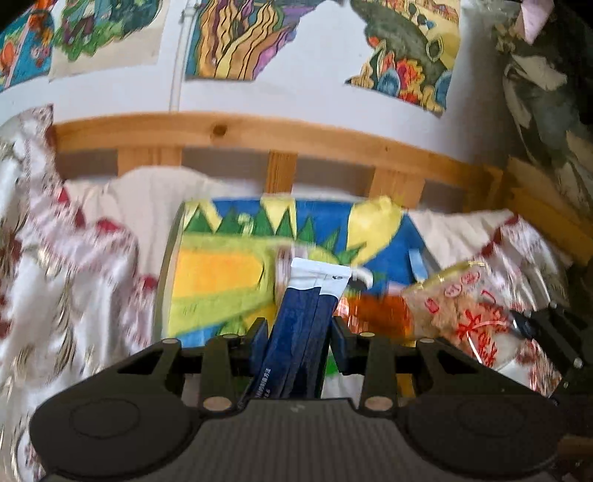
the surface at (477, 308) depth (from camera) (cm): 17.4
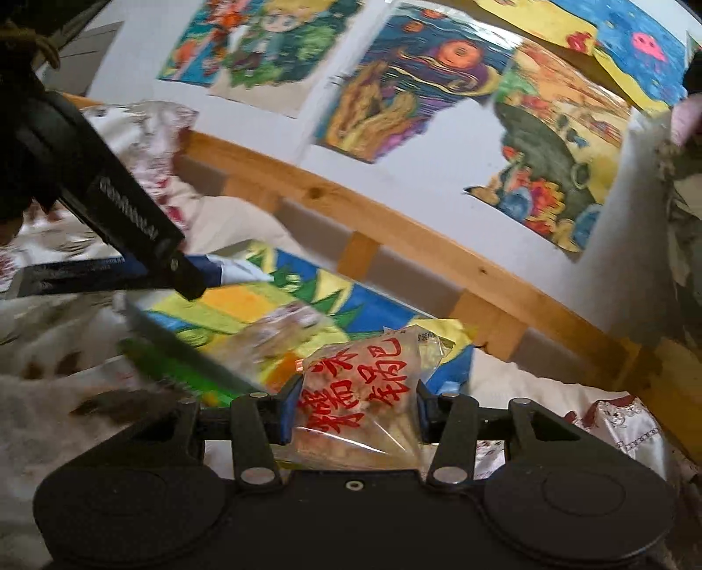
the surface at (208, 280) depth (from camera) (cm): 18.1
